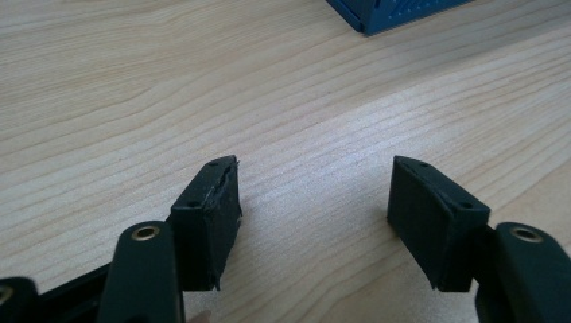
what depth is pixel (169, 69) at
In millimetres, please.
148 millimetres
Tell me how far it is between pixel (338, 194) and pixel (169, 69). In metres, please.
0.106 metres
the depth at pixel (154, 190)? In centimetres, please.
11.4 centimetres
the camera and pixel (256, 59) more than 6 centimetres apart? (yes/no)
yes
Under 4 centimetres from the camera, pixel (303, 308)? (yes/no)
no
